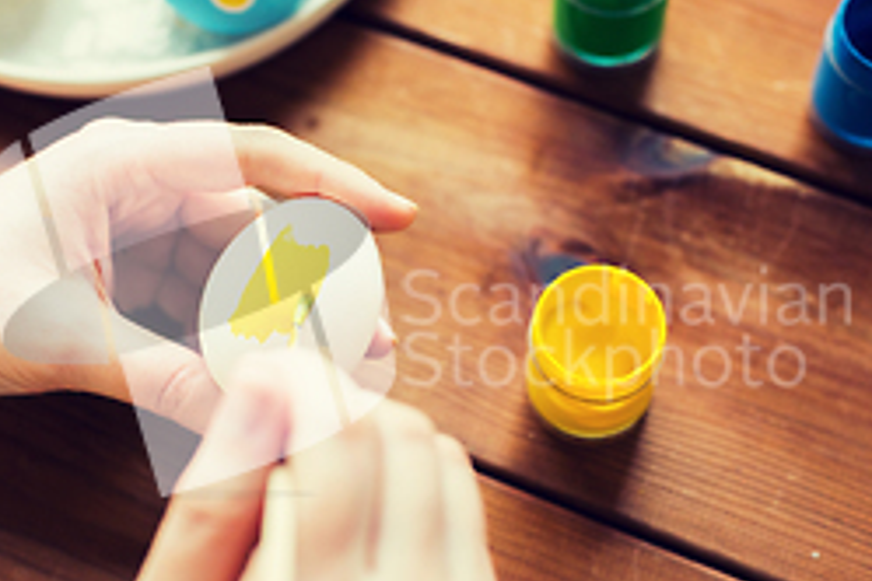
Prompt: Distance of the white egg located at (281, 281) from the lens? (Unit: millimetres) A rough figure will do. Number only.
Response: 380

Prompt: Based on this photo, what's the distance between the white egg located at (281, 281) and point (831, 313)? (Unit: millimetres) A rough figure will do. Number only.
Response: 160

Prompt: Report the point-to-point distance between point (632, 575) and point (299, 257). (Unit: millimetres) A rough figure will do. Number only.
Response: 124

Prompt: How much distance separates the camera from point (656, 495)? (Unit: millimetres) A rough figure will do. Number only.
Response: 423

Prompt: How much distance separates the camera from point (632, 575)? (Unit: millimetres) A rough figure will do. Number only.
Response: 415

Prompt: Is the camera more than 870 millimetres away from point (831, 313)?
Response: No.

